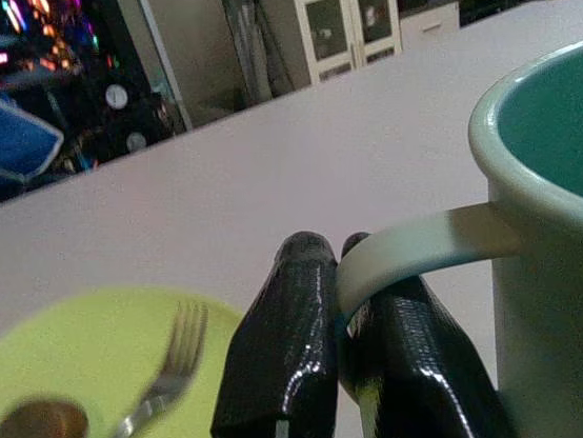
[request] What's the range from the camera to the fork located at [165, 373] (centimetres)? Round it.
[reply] approx. 25cm
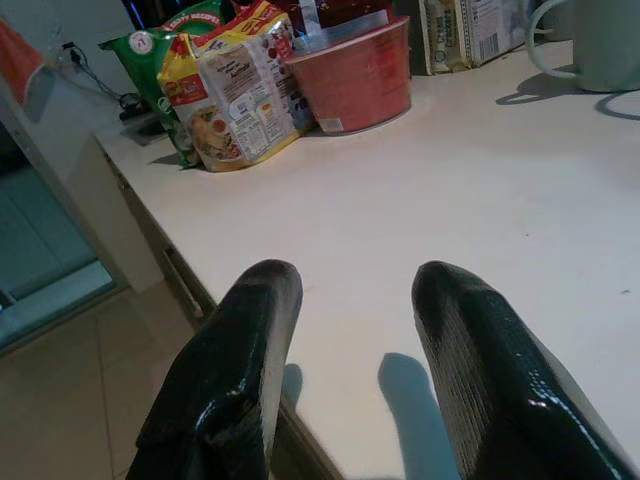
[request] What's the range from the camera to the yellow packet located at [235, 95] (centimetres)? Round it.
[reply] approx. 41cm
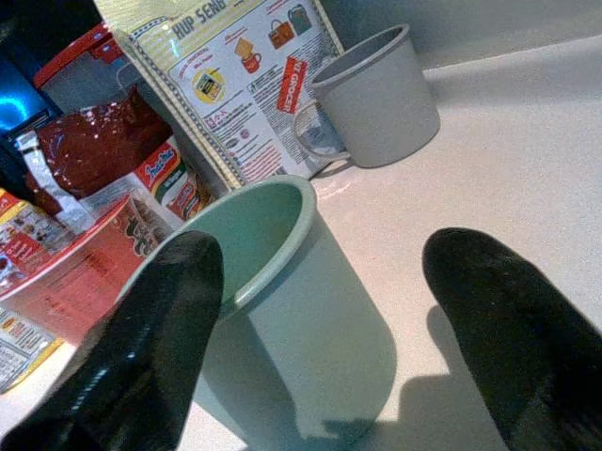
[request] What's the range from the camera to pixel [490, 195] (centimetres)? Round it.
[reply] approx. 21cm
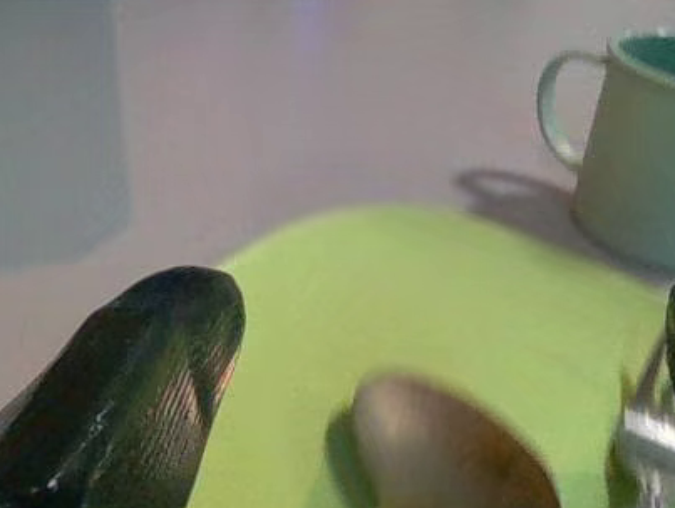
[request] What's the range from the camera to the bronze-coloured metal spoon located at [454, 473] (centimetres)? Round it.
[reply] approx. 17cm
